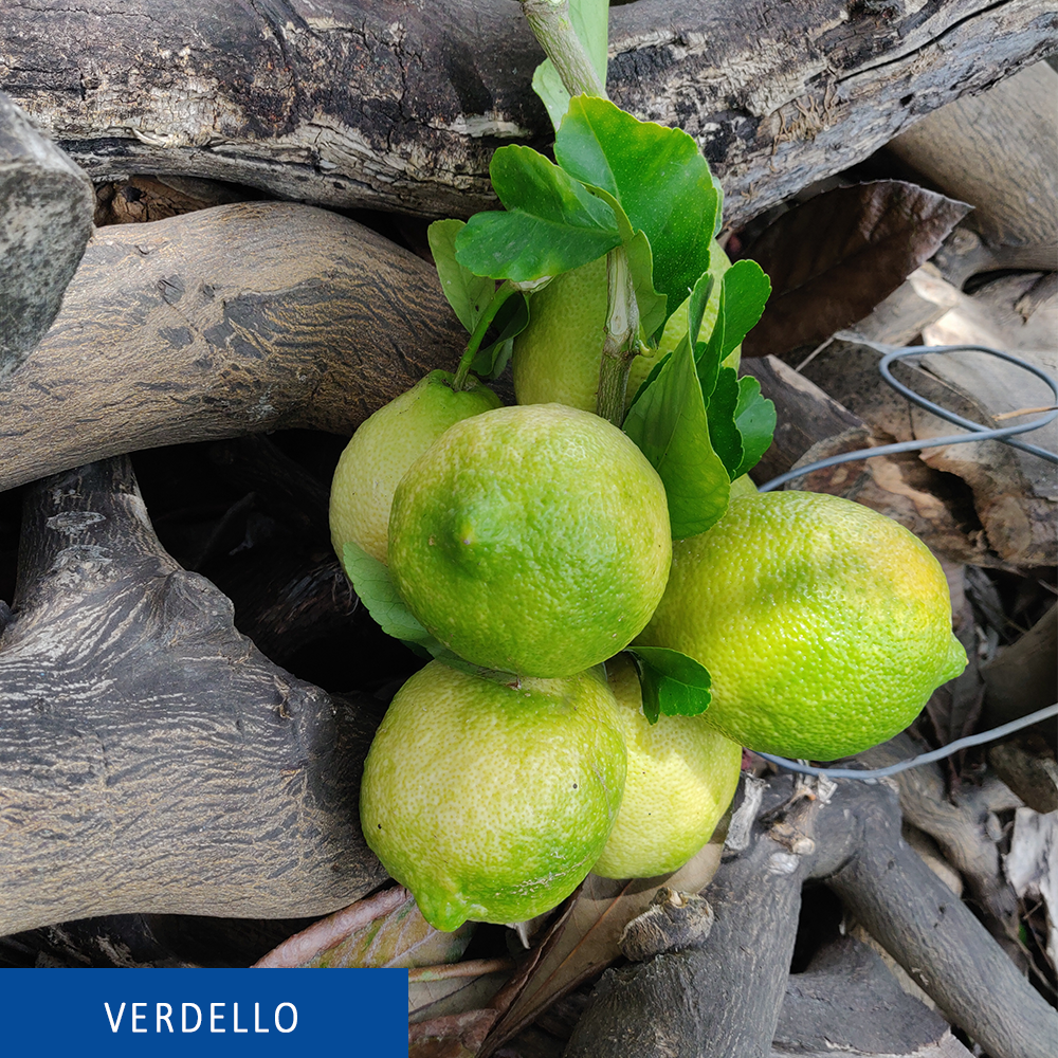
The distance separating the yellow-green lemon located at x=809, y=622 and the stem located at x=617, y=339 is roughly 8 cm.
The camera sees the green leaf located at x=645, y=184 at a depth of 29 cm.
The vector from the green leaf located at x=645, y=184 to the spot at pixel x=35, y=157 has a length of 13 cm.
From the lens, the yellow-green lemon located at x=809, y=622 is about 30 cm away.
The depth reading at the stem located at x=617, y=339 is 30 cm.
